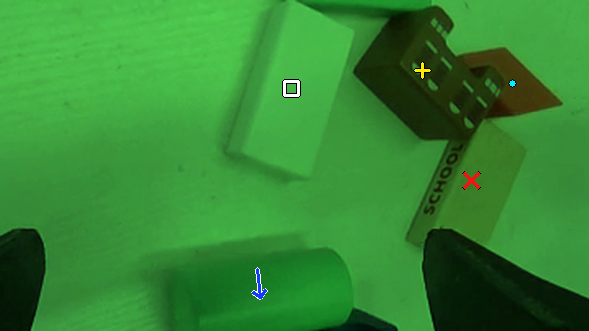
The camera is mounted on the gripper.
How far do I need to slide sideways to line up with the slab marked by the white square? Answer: 2.0 centimeters to the right
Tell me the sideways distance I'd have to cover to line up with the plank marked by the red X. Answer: 9.9 centimeters to the right
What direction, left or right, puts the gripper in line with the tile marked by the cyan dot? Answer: Right
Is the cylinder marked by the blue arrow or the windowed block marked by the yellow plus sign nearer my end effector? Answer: The cylinder
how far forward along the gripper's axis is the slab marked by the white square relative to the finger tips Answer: 9.5 centimeters
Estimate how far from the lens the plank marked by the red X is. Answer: 27.2 centimeters
